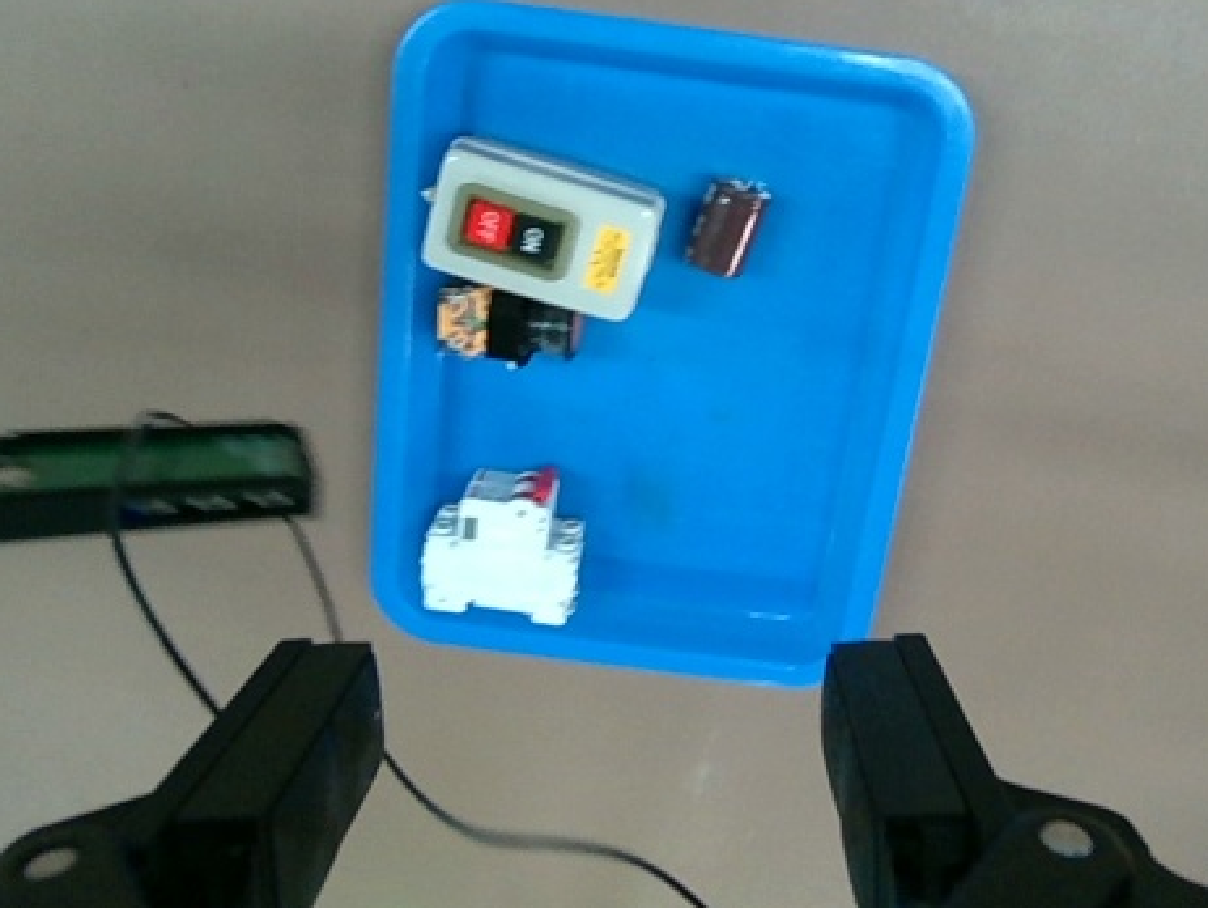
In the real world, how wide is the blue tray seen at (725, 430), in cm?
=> 26.1 cm
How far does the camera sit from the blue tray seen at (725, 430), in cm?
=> 53.0 cm
